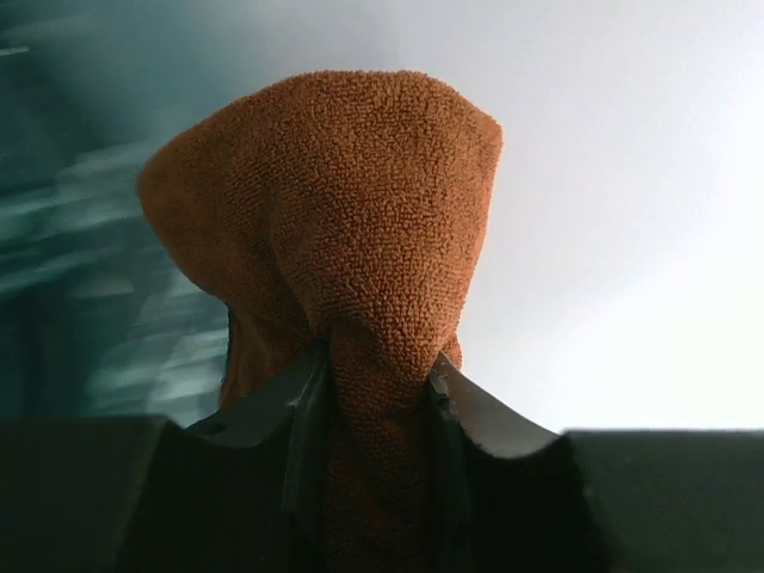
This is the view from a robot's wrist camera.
Q1. How far forward, along the gripper's axis, is the brown towel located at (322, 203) from the tips of the jaws, in millimeters?
A1. Approximately 7 millimetres.

Q2. Left or right: which way must the jaws travel to line up with the brown towel?
A2. Left.

